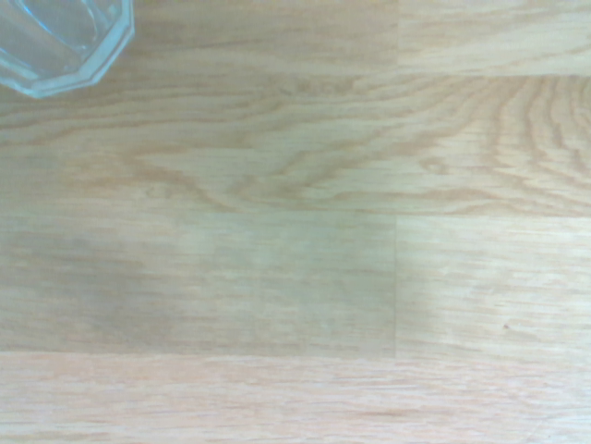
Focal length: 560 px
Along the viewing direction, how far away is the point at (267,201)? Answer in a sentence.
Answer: The estimated depth of the point at (267,201) from the camera is 20.3 centimeters.
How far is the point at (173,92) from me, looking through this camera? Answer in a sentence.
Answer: The estimated depth of the point at (173,92) from the camera is 20.5 centimeters.
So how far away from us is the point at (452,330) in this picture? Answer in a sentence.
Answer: The camera depth at the point at (452,330) is 20.2 centimeters.
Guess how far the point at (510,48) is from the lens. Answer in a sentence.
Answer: The camera is separated from the point at (510,48) by 19.8 centimeters.
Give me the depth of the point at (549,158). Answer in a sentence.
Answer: From the viewpoint of this photo, the point at (549,158) is 20.1 centimeters away.
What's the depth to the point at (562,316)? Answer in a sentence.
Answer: From where the picture was taken, the point at (562,316) is about 20.1 centimeters away.
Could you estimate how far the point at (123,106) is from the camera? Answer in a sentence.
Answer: Seen from the camera, the point at (123,106) lies at a depth of 20.6 centimeters.
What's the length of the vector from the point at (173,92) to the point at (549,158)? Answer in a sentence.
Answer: A straight line from the point at (173,92) to the point at (549,158) would be 13.8 centimeters long.
